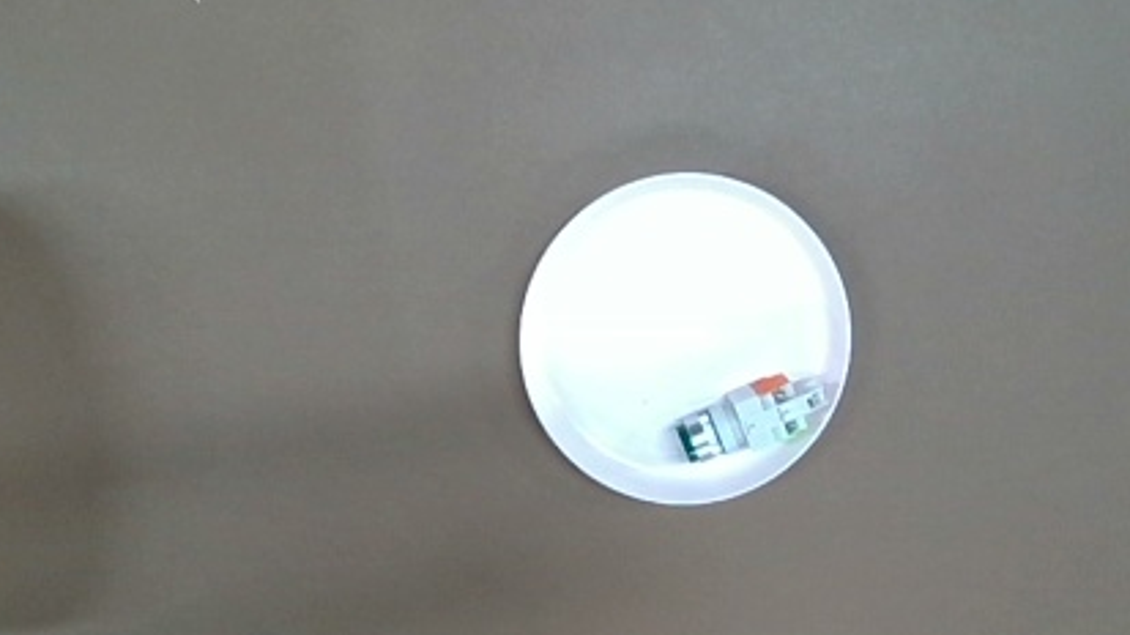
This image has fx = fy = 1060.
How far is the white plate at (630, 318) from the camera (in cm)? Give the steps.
True size ≈ 18.6 cm
Opposite edges: (684, 173), (684, 504)
Apparent size = 504 - 173 = 331 px
Distance = focal length · true size / apparent size = 1060 · 18.6 / 331 = 59.6 cm
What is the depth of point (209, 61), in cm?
57.0
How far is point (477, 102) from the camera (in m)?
0.577
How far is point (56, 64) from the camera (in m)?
0.568
